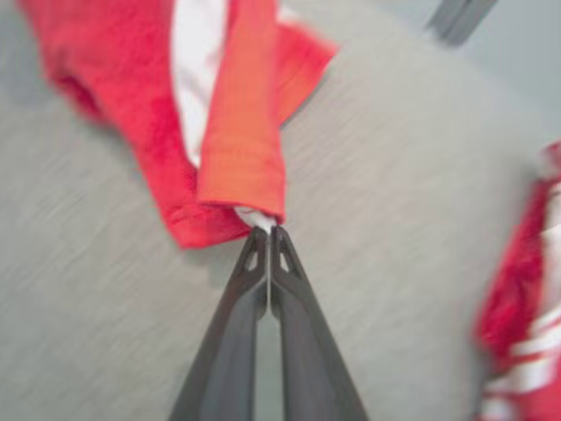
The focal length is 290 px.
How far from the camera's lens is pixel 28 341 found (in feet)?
0.34

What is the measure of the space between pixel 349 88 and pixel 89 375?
161 mm

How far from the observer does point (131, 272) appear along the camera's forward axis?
10.8 cm

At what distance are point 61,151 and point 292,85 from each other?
0.11 metres

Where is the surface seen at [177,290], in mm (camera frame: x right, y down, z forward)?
(-39, 31, 107)

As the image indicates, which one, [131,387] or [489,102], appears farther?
[489,102]

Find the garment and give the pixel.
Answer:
[234,158]

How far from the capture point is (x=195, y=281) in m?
0.11

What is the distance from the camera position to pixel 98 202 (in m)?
0.11

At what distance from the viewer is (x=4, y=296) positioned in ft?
0.35

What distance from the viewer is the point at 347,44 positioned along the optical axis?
0.14 m

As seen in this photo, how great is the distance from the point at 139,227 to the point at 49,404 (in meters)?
0.07

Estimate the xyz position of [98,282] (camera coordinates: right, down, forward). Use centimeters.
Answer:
(-7.2, 2.8, 10.7)

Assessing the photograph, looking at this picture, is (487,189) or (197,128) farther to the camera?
(487,189)

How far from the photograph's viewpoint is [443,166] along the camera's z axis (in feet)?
0.41

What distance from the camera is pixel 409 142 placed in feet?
0.41

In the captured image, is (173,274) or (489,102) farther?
(489,102)

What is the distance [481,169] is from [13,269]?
0.656 ft
